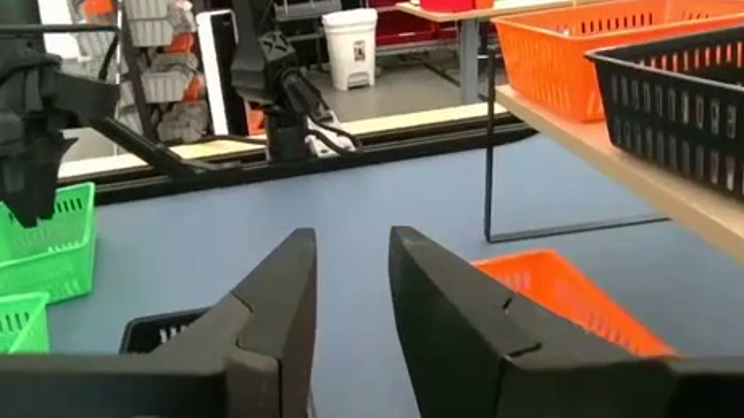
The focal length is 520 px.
Prompt: Sliding the green basket at <20, 260> straight sideways out of the frame, which way is the longer trip, left or right?
Response: Right

Prompt: To push the green basket at <20, 260> off the farther of the photo's left and right edges, which side of it do I poke, left or right?
Response: Left

Prompt: To tow the black basket at <709, 92> toward the nearer side edge of the picture, do you pull it left?
Response: No

